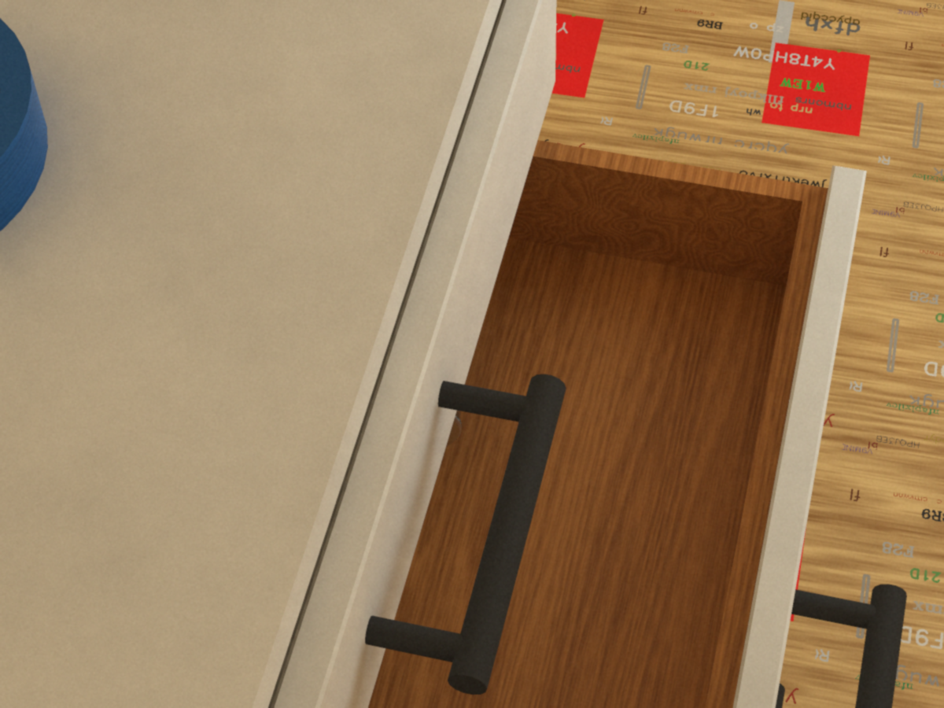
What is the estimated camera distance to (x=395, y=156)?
584mm

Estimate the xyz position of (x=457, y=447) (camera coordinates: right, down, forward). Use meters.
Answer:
(-0.005, 0.033, 0.713)

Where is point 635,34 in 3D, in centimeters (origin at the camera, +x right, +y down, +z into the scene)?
(9.7, -18.9, 119.0)

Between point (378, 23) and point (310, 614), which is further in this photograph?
point (378, 23)

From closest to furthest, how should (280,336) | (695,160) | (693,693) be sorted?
(280,336) < (693,693) < (695,160)

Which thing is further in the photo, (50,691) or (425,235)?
(425,235)

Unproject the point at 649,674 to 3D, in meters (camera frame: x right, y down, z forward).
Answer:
(0.058, 0.105, 0.659)

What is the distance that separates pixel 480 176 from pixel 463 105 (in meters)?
0.025

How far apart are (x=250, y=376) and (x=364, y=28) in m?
0.132

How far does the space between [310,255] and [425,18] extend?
9.7 cm

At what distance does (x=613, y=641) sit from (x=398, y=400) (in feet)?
0.506

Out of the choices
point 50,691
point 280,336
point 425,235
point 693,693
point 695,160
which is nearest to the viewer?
point 50,691

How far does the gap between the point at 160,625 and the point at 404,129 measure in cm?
17.3

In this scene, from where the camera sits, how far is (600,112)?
1.154 meters

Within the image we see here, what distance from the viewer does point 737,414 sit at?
71.8 centimetres

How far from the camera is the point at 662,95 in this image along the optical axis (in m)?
1.160

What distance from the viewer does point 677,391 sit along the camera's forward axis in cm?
72.4

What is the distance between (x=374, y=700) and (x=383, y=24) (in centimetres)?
21.8

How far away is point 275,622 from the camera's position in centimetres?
49.6

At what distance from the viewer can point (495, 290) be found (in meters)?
0.753

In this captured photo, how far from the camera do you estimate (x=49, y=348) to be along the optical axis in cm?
54.7

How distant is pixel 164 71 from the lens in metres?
0.606

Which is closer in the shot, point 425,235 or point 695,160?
point 425,235
